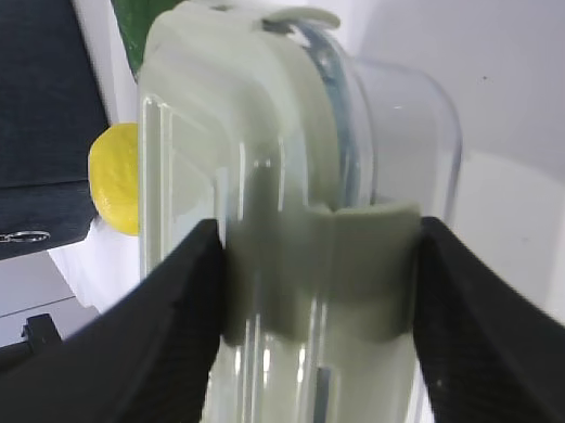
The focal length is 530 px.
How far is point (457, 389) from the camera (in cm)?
9.1
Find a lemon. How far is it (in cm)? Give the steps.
Position in the image: (114, 151)
Edges: (113, 126), (114, 228)
Span in the image = √((114 - 113)² + (228 - 126)²) = 102 px
Physical span ≈ 5.9 cm
Distance from the camera = focal length · physical span / span in the image = 530 · 5.9 / 102 = 30.7 cm
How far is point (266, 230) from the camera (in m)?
0.096
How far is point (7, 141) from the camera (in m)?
0.368
